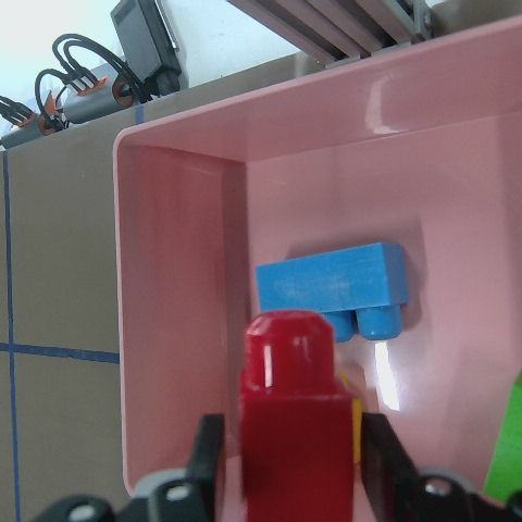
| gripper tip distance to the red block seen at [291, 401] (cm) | 2.9 |
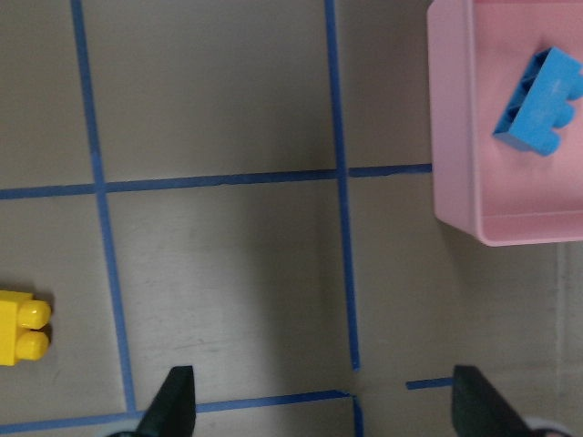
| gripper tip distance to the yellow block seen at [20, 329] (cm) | 36.3 |
